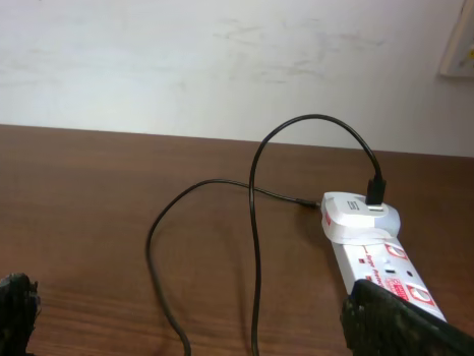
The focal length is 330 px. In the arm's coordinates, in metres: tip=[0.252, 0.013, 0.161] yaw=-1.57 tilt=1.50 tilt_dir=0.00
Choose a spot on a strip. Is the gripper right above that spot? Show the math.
Strip: pixel (384, 273)
Going straight down, the gripper lands: below the picture
Offset right in the picture ≈ 0.176 m
Offset up in the picture ≈ 0.156 m
Picture right, in the arm's axes = (cos(yaw), sin(yaw)) = (cos(-1.57), sin(-1.57)) = (0.001, -1.000)
Picture up, in the arm's axes = (-sin(yaw), cos(yaw)) = (1.000, 0.001)
Move = offset right × picture right + offset up × picture up = 0.176 × (0.001, -1.000) + 0.156 × (1.000, 0.001) = (0.156, -0.176) m
Target = tip + move = (0.252, 0.013) + (0.156, -0.176) = (0.408, -0.163) m
Distance to move = √(0.156² + (-0.176)²) = 0.235 m
Lined up (within 0.02 m)? 0.235 ≥ 0.02, so no
